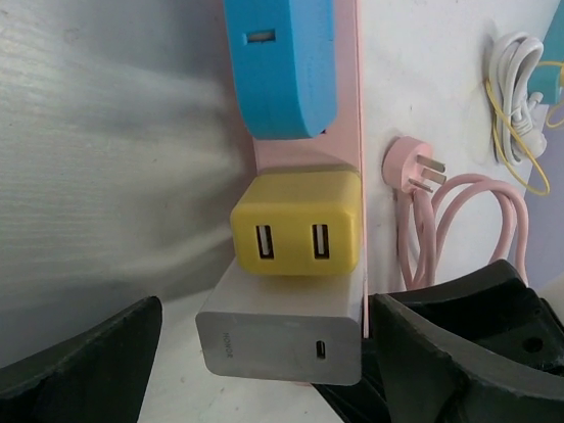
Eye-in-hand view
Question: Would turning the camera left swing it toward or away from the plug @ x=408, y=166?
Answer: Away from

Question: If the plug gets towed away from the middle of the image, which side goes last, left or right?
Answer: Left

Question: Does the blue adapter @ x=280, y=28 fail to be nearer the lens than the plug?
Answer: No

